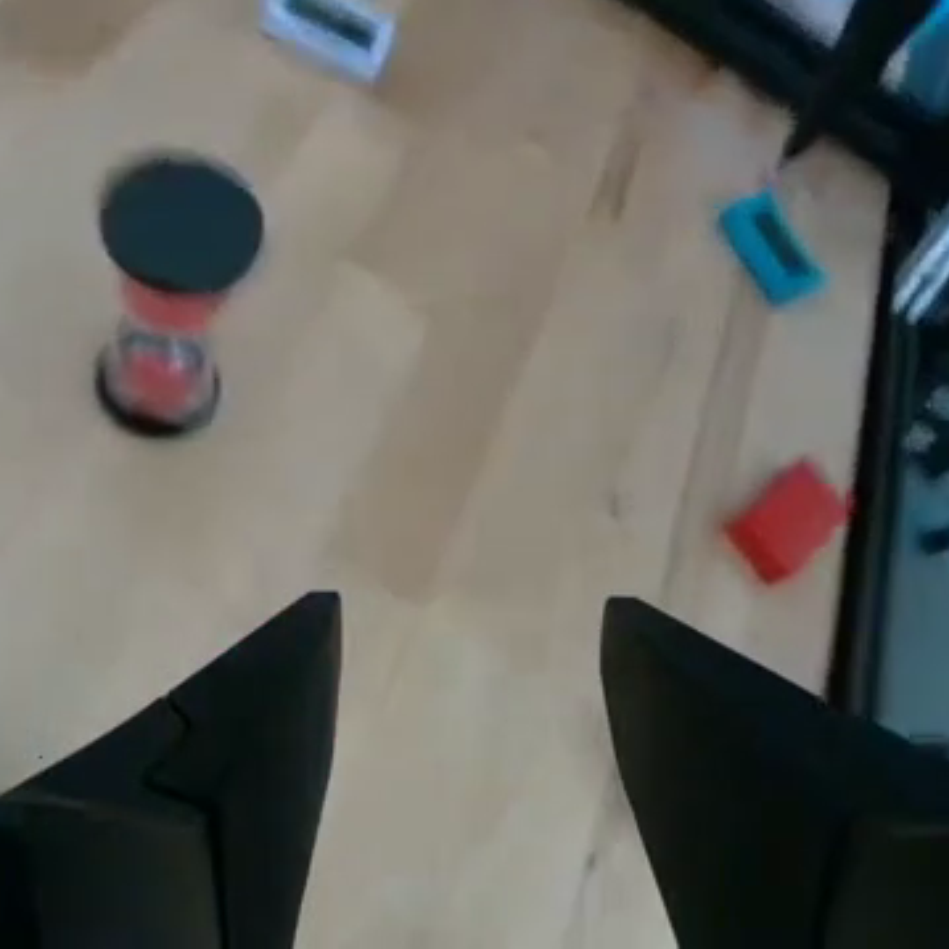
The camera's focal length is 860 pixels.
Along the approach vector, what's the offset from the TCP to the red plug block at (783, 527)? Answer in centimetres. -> 26.9 cm
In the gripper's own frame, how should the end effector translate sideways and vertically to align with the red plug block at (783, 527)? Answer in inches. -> Right: 6.8 in, then down: 3.9 in
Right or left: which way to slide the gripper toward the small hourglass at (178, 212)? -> Left
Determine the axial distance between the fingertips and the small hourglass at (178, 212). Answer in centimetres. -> 15.6 cm
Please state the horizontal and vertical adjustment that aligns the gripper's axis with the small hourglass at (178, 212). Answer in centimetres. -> Left: 7.0 cm, then up: 4.4 cm
